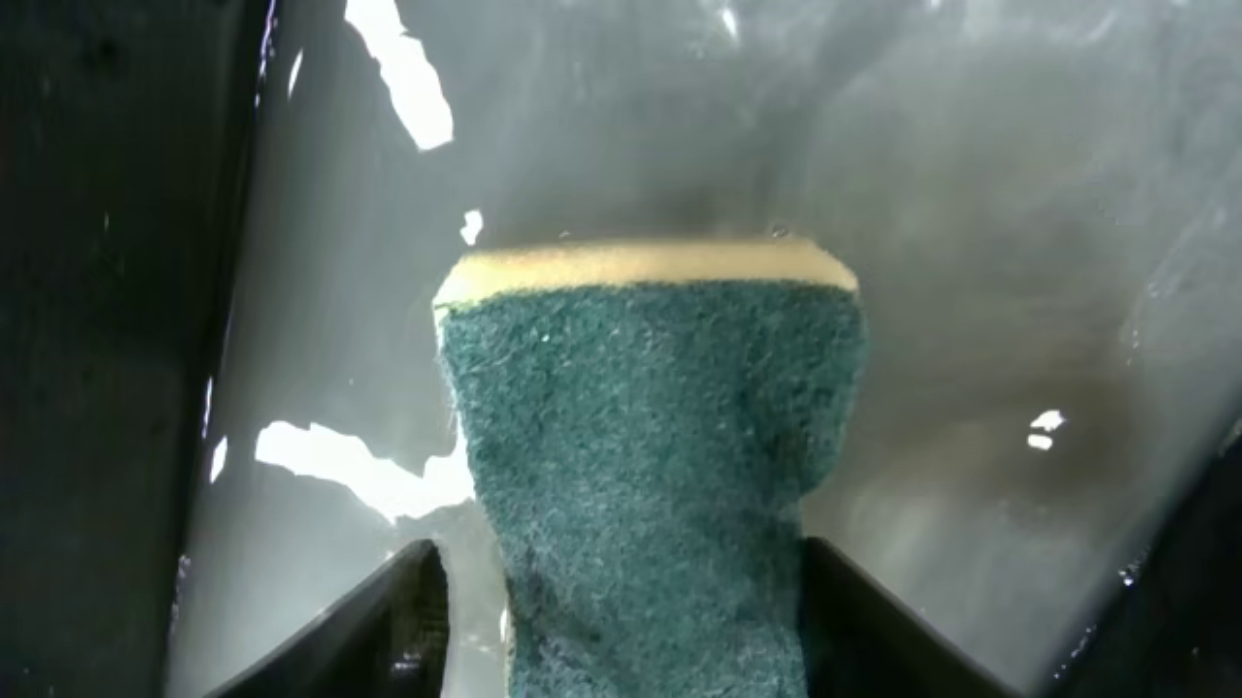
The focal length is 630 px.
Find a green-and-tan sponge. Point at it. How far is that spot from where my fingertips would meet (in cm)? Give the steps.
Where the fingertips would meet: pixel (615, 573), depth ≈ 9.5 cm
Green-and-tan sponge: pixel (653, 359), depth ≈ 7.8 cm
Ahead = object depth - fingertip depth = 7.8 - 9.5 = -1.7 cm
Right of the fingertips ≈ 0.5 cm
Down from the fingertips ≈ -3.3 cm
Distance = √(ahead² + right² + down²) = √((-1.7)² + 0.5² + (-3.3)²) = 3.7 cm
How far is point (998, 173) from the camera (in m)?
0.099
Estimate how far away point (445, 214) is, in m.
0.101
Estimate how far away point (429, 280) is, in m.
0.104
